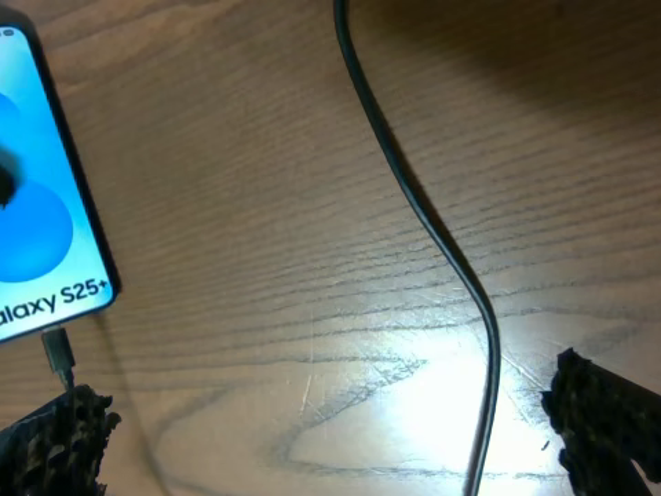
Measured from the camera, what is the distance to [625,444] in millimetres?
74

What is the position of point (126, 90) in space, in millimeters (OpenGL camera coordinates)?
(-103, 80, -220)

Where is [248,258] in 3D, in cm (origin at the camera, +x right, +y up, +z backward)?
(-4.1, -0.5, -22.3)

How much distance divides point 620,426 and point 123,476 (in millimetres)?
307

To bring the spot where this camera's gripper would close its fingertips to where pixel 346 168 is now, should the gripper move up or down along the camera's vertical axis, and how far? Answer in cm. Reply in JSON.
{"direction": "up", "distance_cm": 6.9}

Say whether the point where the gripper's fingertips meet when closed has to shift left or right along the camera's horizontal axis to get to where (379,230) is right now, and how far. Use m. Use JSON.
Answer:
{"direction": "right", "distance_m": 0.026}

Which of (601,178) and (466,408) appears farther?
(466,408)

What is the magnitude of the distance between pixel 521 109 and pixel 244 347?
0.171 metres

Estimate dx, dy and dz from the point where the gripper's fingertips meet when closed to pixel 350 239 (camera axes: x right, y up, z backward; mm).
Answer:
(14, 39, -110)

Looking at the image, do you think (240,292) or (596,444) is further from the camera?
(240,292)

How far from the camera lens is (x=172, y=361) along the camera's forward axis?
0.253 metres

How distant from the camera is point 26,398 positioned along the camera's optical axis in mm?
299

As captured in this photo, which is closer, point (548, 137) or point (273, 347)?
point (548, 137)

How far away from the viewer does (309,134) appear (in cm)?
19.9

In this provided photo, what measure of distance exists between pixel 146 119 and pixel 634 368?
0.246 metres

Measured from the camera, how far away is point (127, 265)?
0.246 meters

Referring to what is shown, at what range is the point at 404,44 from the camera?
18.0 cm

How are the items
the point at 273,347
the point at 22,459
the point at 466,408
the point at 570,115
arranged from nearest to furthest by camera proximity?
1. the point at 22,459
2. the point at 570,115
3. the point at 466,408
4. the point at 273,347

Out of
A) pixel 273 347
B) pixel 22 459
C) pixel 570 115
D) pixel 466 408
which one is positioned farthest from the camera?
pixel 273 347

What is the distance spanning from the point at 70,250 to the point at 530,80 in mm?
237

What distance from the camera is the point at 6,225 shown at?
226mm

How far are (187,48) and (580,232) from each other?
0.617 feet

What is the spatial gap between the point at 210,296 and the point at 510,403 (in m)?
0.154

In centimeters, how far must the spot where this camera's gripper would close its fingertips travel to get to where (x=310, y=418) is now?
15.0

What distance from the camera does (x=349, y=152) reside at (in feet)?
0.643

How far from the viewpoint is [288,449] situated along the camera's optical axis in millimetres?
244

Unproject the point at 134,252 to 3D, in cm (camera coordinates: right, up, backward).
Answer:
(-10.9, -0.3, -24.2)
